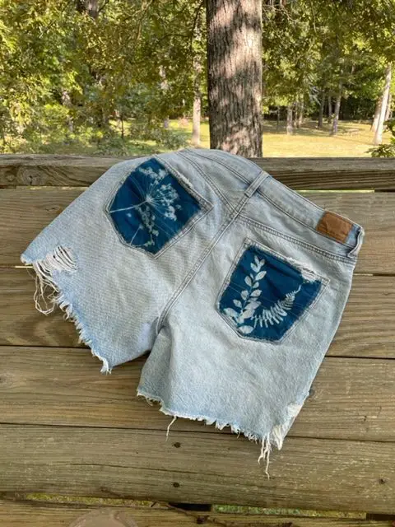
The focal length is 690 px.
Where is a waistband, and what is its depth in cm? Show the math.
Pixel: (291, 201)
Edges: (186, 148), (360, 245)
Apparent size = √((360 - 186)² + (245 - 148)²) = 199 px
True size ≈ 33.9 cm
Depth = focal length · true size / apparent size = 690 · 33.9 / 199 = 117.5 cm
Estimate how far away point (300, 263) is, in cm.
116.6
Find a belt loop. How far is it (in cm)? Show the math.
Pixel: (357, 244)
Edges: (352, 257), (363, 228)
Apparent size = √((363 - 352)² + (257 - 228)²) = 31 px
True size ≈ 5.2 cm
Depth = focal length · true size / apparent size = 690 · 5.2 / 31 = 115.7 cm
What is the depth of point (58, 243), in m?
1.184
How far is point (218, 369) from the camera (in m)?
1.140
